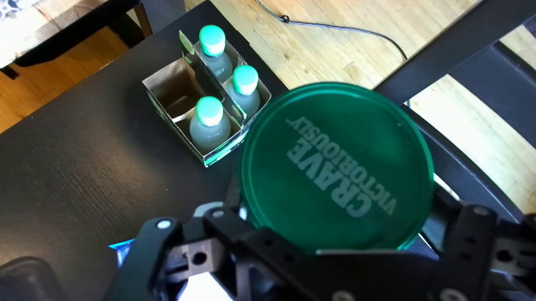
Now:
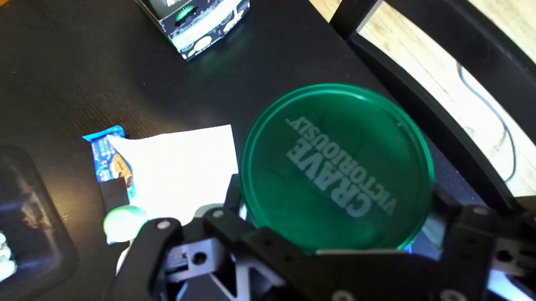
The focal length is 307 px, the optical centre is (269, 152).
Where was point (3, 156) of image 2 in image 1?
[21, 268]
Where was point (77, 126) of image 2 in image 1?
[100, 233]
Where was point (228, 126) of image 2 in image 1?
hidden
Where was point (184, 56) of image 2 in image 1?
[206, 165]
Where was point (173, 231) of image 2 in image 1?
on the gripper
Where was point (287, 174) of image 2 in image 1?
moved
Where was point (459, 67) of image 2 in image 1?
hidden
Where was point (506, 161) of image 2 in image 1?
hidden
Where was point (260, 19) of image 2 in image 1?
hidden
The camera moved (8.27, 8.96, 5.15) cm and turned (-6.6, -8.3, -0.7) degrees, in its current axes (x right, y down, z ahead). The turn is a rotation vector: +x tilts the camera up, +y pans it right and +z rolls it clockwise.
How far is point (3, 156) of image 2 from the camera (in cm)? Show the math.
Same point in image 1: (21, 268)
Lens distortion: small
With the camera's turn undone = (21, 268) rotated by (6.6, 8.3, 0.7) degrees = (93, 218)
Shift in x = 93 - 3 = 90 px
Pixels from centre = 93 - 269 = -176 px
Depth = (focal length * move right - pixels from centre * move ahead) / shift = (307 * 8.27 - (-176) * 5.15) / 90 = (2538.89 - (-906.4)) / 90 = 3445.29 / 90 = 38.3 cm
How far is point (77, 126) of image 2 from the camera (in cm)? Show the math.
Same point in image 1: (100, 233)
Lens distortion: small
With the camera's turn undone = (100, 233) rotated by (6.6, 8.3, 0.7) degrees = (156, 191)
Shift in x = 156 - 77 = 79 px
Pixels from centre = 156 - 269 = -113 px
Depth = (focal length * move right - pixels from centre * move ahead) / shift = (307 * 8.27 - (-113) * 5.15) / 79 = (2538.89 - (-581.95)) / 79 = 3120.84 / 79 = 39.5 cm
